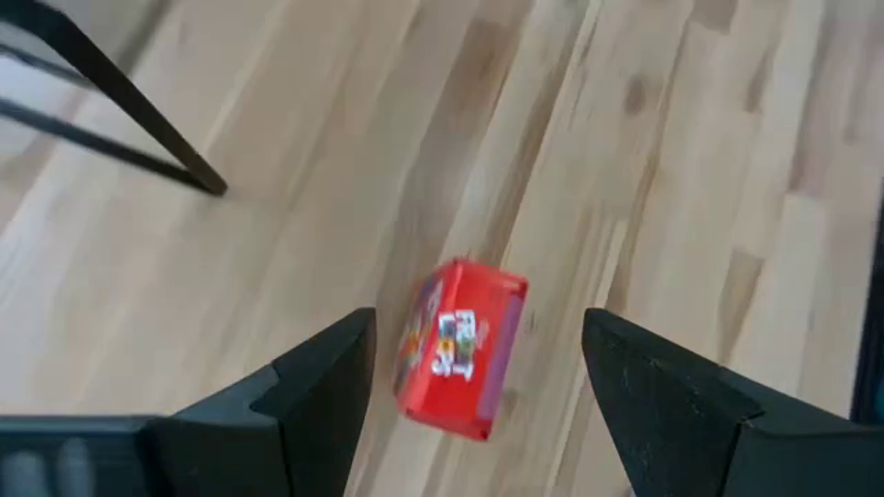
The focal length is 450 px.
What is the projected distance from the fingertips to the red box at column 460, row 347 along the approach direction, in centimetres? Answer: The red box at column 460, row 347 is 7.0 centimetres ahead.
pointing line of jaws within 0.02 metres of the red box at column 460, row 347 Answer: No
